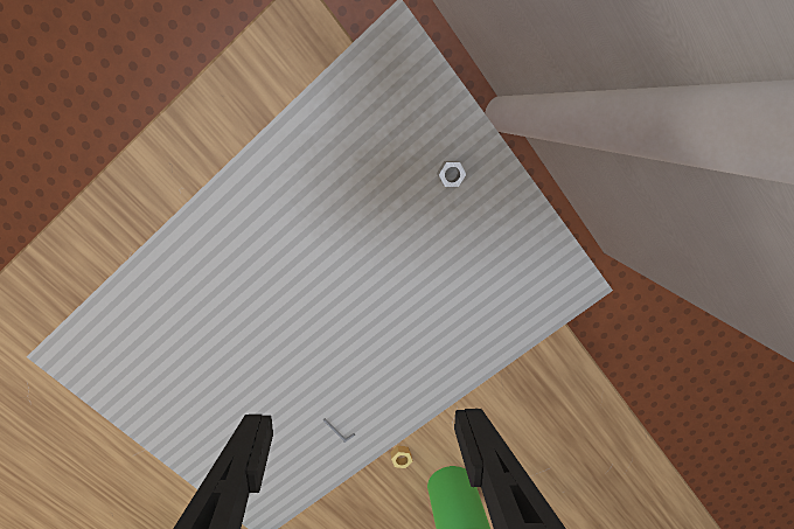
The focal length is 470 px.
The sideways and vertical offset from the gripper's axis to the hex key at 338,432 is 2.0 cm to the left and 24.8 cm down.
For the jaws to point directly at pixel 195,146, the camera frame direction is up.
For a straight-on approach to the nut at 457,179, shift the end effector 8.1 cm to the right and 0.3 cm up.
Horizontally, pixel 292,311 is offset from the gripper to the left.
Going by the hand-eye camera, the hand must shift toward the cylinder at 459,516 down.
